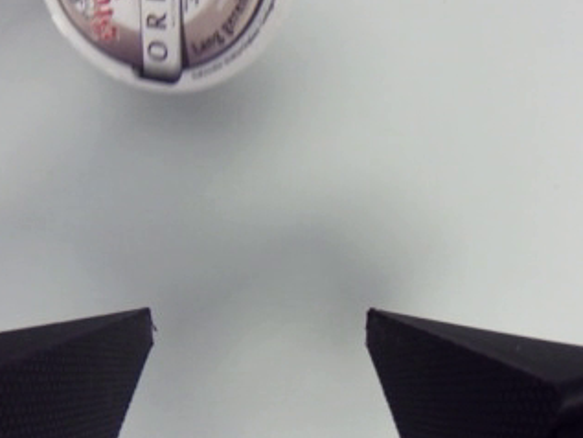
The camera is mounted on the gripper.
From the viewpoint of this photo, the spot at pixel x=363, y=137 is 19 cm away.
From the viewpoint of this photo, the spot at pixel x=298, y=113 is 20 cm away.
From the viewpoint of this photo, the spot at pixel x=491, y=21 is 20 cm away.
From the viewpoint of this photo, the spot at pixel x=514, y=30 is 20 cm away.
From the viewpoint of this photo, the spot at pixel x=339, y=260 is 17 cm away.
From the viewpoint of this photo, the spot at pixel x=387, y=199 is 18 cm away.
